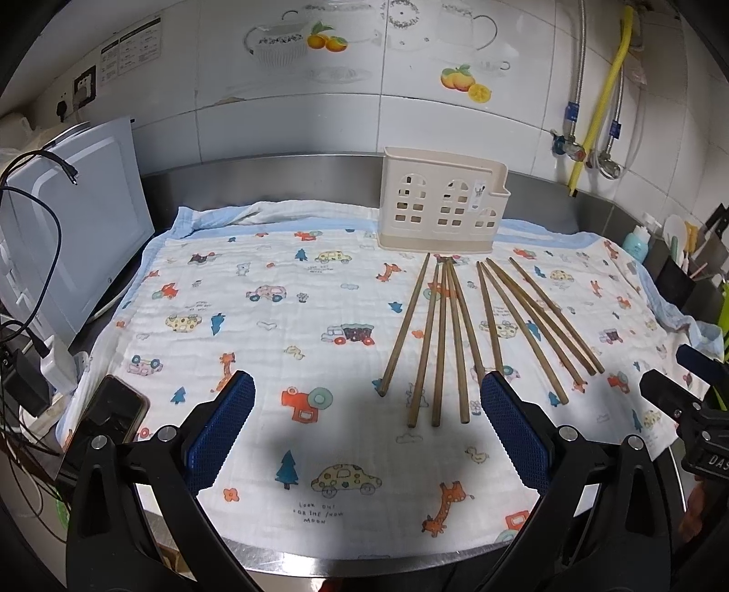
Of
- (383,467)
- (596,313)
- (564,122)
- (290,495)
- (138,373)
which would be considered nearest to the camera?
(290,495)

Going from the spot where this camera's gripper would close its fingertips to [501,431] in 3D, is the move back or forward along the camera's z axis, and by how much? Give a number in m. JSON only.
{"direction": "back", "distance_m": 0.046}

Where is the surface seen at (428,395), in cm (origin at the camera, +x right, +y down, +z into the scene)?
(5.5, 9.2, 23.9)

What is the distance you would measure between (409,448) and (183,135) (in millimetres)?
590

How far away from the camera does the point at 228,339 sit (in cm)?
26.8

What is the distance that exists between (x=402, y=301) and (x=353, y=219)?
20.5cm

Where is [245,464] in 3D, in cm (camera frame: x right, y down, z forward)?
(-9.6, 13.4, 17.6)

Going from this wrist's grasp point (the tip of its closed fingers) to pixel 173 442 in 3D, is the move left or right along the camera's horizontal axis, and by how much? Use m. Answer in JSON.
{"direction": "left", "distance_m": 0.056}

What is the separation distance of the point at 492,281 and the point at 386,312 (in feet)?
0.541

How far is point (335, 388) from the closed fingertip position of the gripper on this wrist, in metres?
0.123

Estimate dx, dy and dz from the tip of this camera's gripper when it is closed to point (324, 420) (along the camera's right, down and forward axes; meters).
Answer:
(-0.036, 0.070, 0.085)

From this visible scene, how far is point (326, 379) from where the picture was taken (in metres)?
0.246

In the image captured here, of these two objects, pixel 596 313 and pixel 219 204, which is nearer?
pixel 596 313

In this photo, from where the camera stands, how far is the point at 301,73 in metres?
0.344

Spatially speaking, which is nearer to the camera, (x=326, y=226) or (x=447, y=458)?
(x=447, y=458)

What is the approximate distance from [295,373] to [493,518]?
0.216 meters

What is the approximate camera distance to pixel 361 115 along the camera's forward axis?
0.406 m

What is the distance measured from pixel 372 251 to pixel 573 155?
443 mm

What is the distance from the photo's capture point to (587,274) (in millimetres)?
409

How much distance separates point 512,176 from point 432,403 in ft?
1.520

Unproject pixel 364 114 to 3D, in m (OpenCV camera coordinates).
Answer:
(-0.005, -0.304, 0.405)

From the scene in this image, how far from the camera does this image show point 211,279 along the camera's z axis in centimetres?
33.8

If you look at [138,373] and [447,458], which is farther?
[138,373]

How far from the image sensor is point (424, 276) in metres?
0.369

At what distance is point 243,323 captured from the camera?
0.288m

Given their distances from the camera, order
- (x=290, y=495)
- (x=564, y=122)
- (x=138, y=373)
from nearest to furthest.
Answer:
(x=290, y=495) < (x=138, y=373) < (x=564, y=122)

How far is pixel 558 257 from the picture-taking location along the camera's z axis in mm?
450
